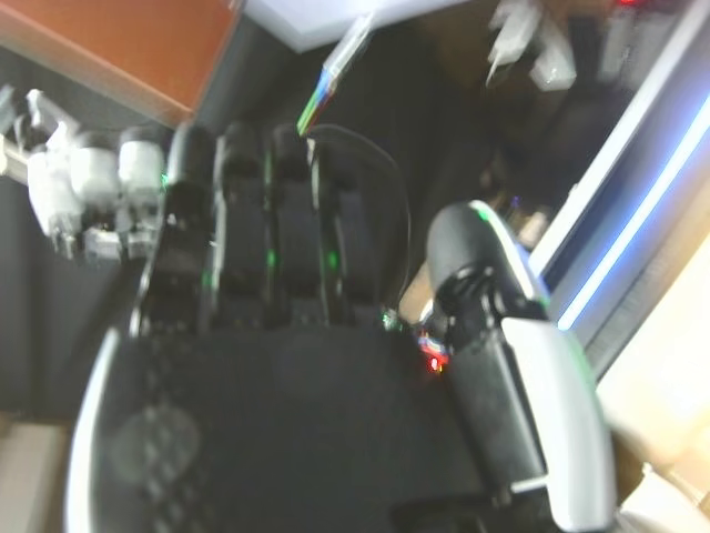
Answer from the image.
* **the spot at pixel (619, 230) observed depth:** 40.9 cm
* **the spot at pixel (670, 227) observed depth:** 37.5 cm
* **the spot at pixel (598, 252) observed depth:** 42.2 cm
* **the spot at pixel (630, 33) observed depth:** 53.3 cm
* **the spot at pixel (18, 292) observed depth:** 66.0 cm
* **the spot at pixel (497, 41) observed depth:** 69.3 cm
